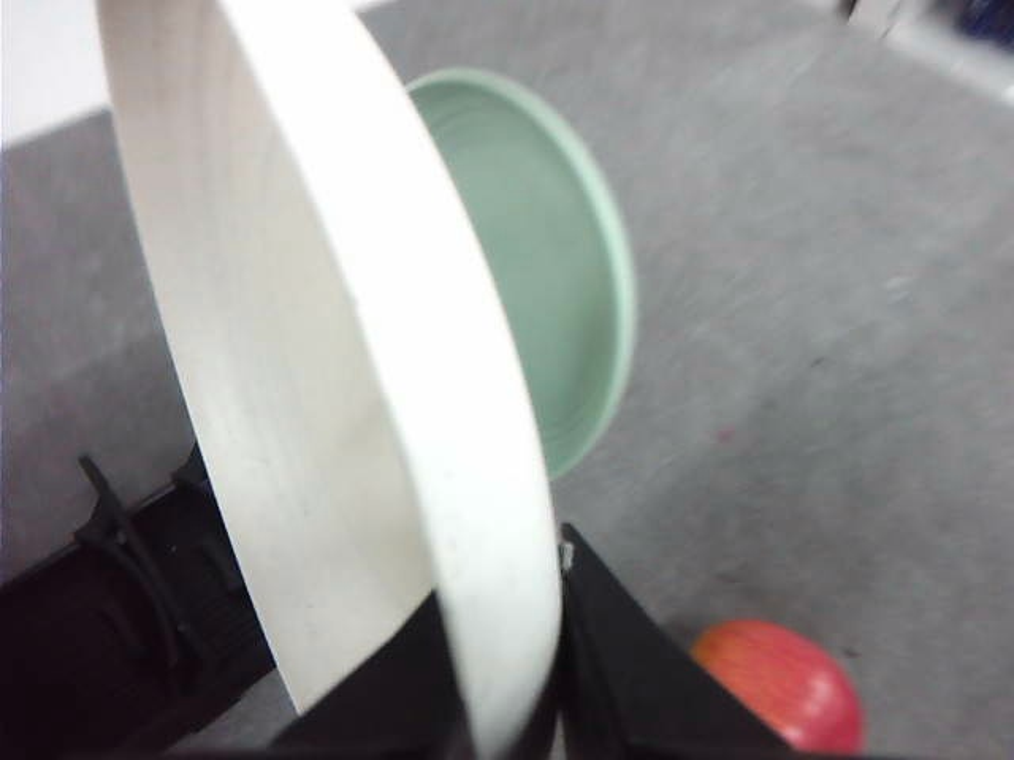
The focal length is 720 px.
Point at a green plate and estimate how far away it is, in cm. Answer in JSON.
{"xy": [539, 269], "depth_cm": 34.9}
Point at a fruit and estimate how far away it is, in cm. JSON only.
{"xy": [780, 683], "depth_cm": 29.0}
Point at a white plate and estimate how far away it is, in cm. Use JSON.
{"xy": [317, 366], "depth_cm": 18.7}
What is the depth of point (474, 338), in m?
0.08
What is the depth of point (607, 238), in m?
0.30
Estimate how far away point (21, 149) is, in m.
0.56
